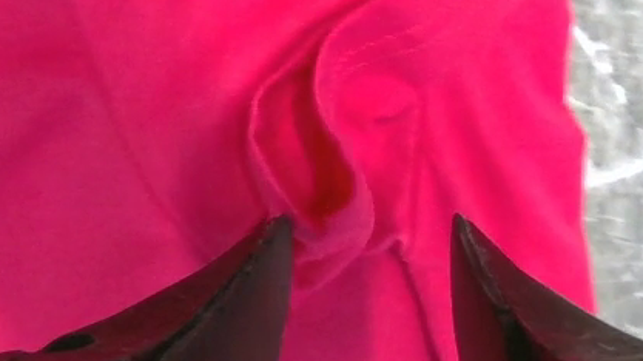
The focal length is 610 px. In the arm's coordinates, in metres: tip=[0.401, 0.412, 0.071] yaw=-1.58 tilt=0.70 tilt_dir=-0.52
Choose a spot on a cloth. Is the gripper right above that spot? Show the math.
Cloth: pixel (187, 16)
Going straight down, the gripper lands at: (346, 207)
Gap right in the picture ≈ -0.035 m
Gap up in the picture ≈ 0.050 m
Picture right, in the arm's axes = (cos(yaw), sin(yaw)) = (cos(-1.58), sin(-1.58)) = (-0.009, -1.000)
Picture up, in the arm's axes = (-sin(yaw), cos(yaw)) = (1.000, -0.009)
Move = gap right · picture right + gap up · picture up = -0.035 · (-0.009, -1.000) + 0.050 · (1.000, -0.009) = (0.050, 0.035) m
Target = tip + move = (0.401, 0.412) + (0.050, 0.035) = (0.451, 0.447) m
Length of the move = √(0.050² + 0.035²) = 0.061 m
Lined up (within 0.02 m)? 0.061 ≥ 0.02, so no
